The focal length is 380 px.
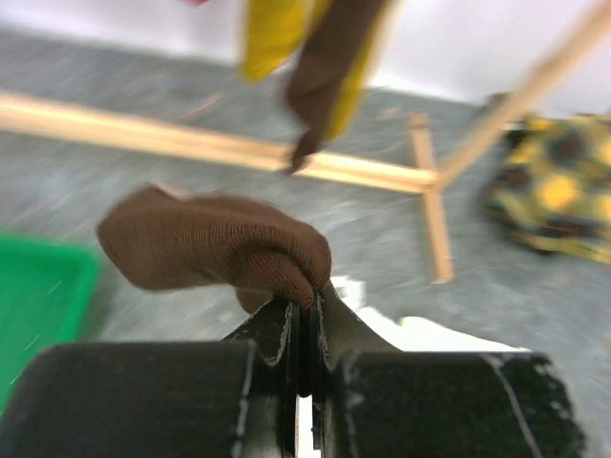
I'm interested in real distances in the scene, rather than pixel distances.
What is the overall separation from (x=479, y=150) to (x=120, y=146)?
0.422 meters

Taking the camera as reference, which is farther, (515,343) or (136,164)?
(515,343)

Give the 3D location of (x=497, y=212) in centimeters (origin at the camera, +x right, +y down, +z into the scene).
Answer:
(26.0, -2.5, 51.6)

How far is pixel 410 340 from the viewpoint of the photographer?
1.357 ft

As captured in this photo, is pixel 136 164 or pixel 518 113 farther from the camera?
pixel 136 164

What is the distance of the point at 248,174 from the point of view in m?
0.472

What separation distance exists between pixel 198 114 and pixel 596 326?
24.62 inches

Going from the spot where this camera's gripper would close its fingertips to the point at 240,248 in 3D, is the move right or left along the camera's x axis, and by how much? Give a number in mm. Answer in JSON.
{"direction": "left", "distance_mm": 18}

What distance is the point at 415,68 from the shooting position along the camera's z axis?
62.4 centimetres

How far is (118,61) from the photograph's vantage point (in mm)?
494

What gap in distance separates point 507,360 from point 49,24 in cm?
65.2

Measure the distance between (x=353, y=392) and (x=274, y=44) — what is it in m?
0.380

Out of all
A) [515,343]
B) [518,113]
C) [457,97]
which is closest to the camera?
[518,113]

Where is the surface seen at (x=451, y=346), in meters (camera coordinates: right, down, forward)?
(0.162, 0.135, 0.431)

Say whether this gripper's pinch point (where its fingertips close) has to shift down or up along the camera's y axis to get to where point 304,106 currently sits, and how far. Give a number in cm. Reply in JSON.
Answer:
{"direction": "up", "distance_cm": 11.4}

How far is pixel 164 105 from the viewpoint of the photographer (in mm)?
483

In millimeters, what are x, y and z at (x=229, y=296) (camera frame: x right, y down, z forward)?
(-87, 70, 397)

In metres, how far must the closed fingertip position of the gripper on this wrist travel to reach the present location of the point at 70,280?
0.307

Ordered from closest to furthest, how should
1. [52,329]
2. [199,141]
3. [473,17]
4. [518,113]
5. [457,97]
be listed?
[52,329]
[518,113]
[199,141]
[473,17]
[457,97]

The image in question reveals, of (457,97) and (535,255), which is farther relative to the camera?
(457,97)

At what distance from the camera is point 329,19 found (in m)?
0.240

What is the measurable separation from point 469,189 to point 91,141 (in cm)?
52.1

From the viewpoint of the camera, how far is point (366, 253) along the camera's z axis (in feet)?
1.539

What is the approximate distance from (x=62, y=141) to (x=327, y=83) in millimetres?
333

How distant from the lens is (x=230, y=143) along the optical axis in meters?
0.435

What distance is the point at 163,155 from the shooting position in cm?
45.0

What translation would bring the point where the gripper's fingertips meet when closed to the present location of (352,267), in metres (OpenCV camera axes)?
(0.052, 0.027, 0.305)
